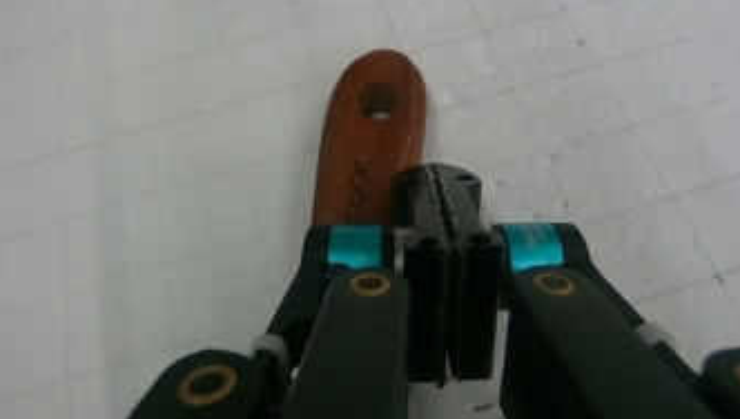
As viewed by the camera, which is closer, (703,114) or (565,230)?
(565,230)

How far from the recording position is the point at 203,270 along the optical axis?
115 mm

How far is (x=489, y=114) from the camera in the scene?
12.1 centimetres

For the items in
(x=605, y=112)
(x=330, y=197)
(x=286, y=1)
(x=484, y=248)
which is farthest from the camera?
(x=286, y=1)

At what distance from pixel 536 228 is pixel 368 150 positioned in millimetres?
37

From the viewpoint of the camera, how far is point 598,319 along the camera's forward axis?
0.200 feet

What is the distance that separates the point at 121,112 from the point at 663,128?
141 mm

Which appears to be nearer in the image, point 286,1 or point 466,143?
point 466,143

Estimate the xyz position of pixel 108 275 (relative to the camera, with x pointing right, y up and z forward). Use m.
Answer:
(-0.063, -0.016, 0.118)

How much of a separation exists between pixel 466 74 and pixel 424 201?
5.5cm

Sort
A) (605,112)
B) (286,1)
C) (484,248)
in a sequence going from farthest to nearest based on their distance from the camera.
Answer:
(286,1) > (605,112) > (484,248)

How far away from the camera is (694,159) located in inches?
4.38

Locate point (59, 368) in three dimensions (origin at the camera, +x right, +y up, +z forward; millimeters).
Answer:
(-70, -36, 111)

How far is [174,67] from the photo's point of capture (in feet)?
0.450

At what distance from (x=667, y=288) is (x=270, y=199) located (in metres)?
0.092

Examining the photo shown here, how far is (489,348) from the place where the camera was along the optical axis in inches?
3.06

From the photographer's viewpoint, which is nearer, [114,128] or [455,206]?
[455,206]

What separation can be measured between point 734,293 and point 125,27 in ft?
0.566

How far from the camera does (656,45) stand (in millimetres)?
122

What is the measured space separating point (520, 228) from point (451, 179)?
1.7cm

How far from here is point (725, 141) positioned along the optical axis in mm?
112

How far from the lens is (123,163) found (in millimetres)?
128

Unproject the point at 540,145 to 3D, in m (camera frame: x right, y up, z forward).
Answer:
(0.042, 0.016, 0.117)
